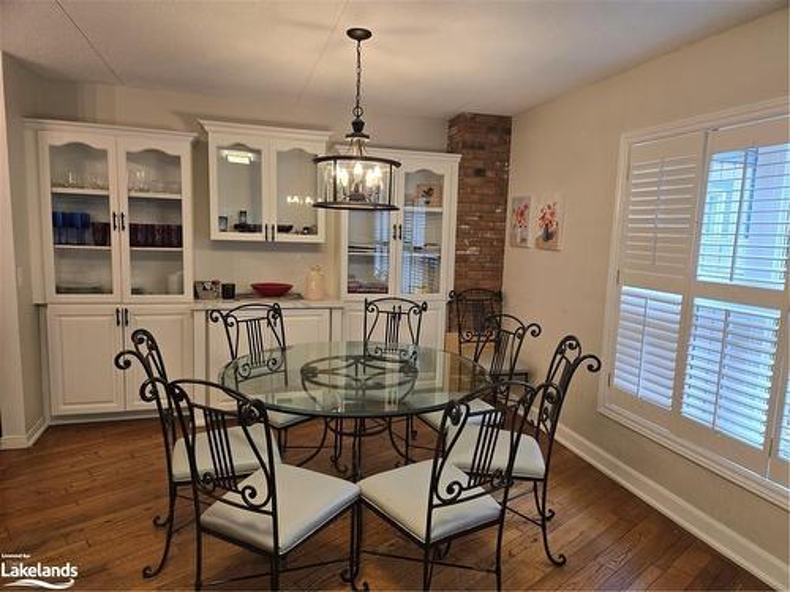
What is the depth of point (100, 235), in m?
3.582
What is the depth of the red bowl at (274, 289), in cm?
401.2
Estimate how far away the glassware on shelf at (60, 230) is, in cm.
347.9
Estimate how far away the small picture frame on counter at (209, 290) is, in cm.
395.1
